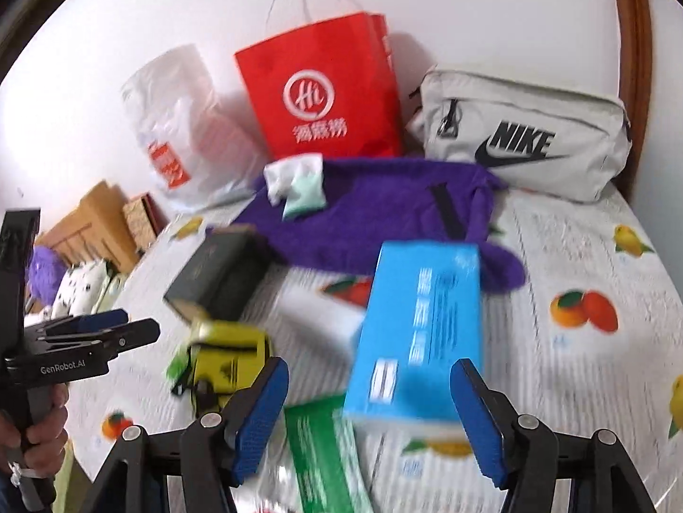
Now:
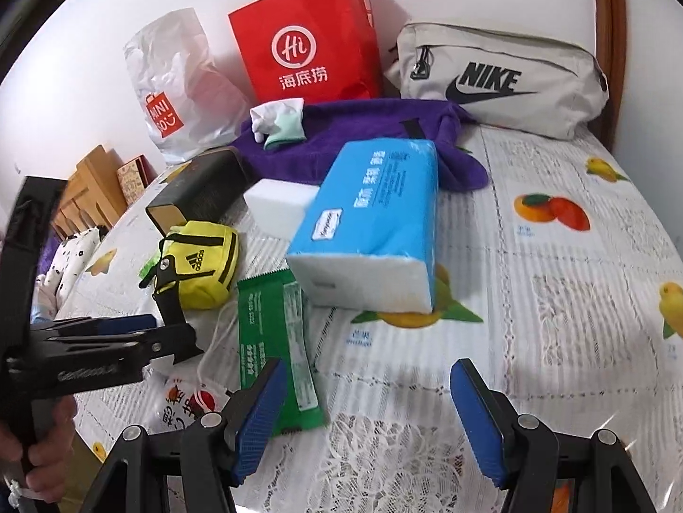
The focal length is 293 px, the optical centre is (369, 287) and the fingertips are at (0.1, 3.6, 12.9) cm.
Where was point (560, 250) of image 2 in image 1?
[589, 361]
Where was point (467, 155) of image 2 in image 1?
[504, 249]
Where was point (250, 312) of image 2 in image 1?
[301, 439]
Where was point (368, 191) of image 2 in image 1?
[421, 336]
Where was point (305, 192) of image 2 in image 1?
[350, 318]
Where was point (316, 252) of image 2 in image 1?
[373, 414]
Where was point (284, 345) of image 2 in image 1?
[340, 476]
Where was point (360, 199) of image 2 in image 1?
[415, 348]
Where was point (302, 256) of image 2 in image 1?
[358, 416]
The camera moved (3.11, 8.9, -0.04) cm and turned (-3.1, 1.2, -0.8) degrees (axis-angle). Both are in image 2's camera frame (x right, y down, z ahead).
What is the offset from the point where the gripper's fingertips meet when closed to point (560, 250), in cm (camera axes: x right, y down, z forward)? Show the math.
Match in image 1: (589, 361)
Lens distortion: too large to triangulate
Depth by eye ~ 21.1 cm
Right of the camera ~ 16.3 cm
Down from the camera ~ -3.2 cm
From the fingertips = (right, down, depth) - fingertips = (16.3, -3.2, 21.1) - (0.1, 3.6, 12.9) = (16.2, -6.8, 8.2) cm
Between the fingers? no
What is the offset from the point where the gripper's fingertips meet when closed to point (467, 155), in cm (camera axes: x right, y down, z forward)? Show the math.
Match in image 1: (504, 249)
Lens distortion: too large to triangulate
Depth by eye ~ 27.2 cm
Right of the camera ~ 10.2 cm
Down from the camera ~ -13.7 cm
From the fingertips = (right, down, depth) - fingertips = (10.2, -13.7, 27.2) - (0.1, 3.6, 12.9) = (10.1, -17.3, 14.3) cm
Between the fingers? no
